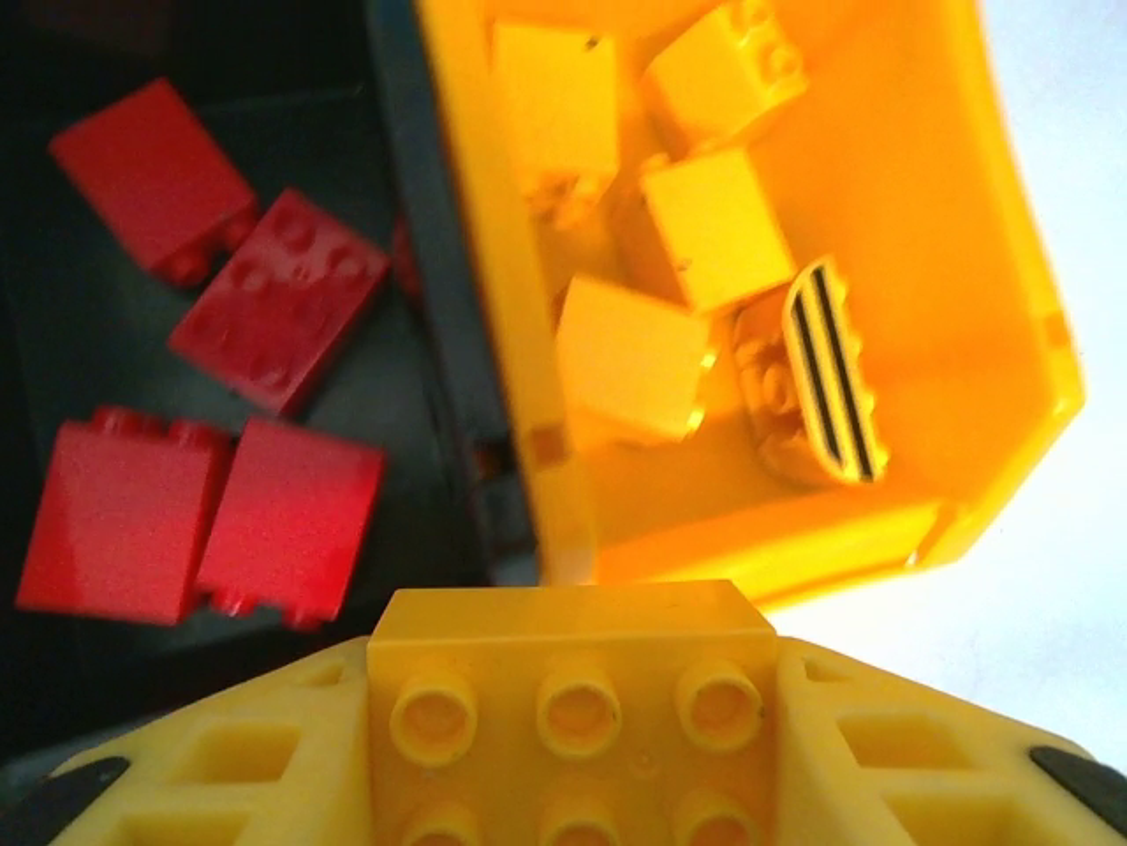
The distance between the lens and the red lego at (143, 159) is 17.0 cm.
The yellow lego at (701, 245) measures 4.1 cm across.
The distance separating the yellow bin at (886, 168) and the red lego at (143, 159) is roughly 18.7 cm.
